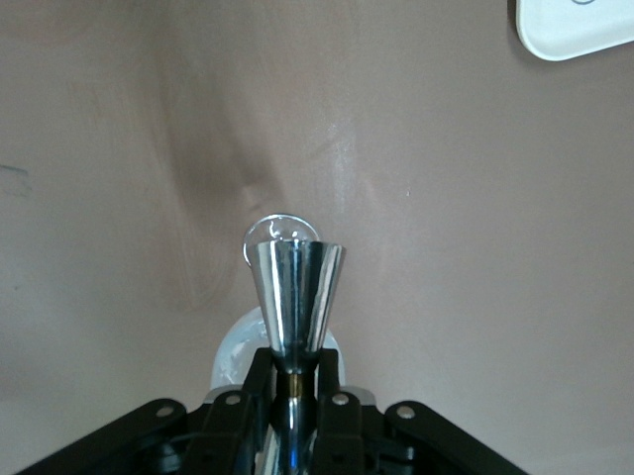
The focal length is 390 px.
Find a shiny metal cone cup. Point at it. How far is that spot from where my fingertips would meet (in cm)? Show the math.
Where the fingertips would meet: at (296, 386), depth ≈ 16.4 cm
Shiny metal cone cup: at (295, 272), depth ≈ 14.1 cm
Forward = object depth − fingertip depth = 14.1 − 16.4 = -2.3 cm
Right of the fingertips ≈ 0.1 cm
Down from the fingertips ≈ -5.1 cm
Distance = √(forward² + right² + down²) = √((-2.3)² + 0.1² + (-5.1)²) = 5.6 cm
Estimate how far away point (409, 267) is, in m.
0.371
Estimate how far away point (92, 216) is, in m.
0.319
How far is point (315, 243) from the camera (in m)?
0.142
